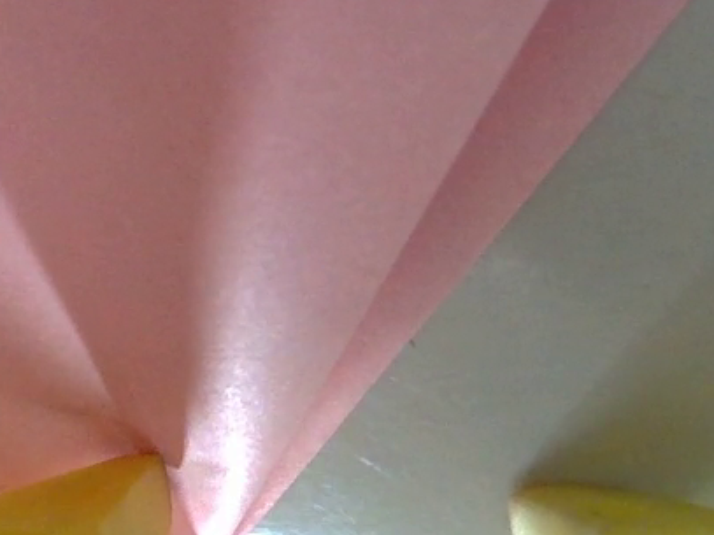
<question>distance from the spread pink folds at (249,85) to point (76,358)? Report lengths in centimetres.</question>
<answer>Approximately 5.1 centimetres.</answer>
<question>Say the depth of the spread pink folds at (249,85). Report lengths in centimetres.</question>
<answer>Approximately 6.1 centimetres.</answer>
<question>From the camera's point of view, which is nearer: point (693,237) or point (202,434)?</question>
<answer>Point (693,237).</answer>
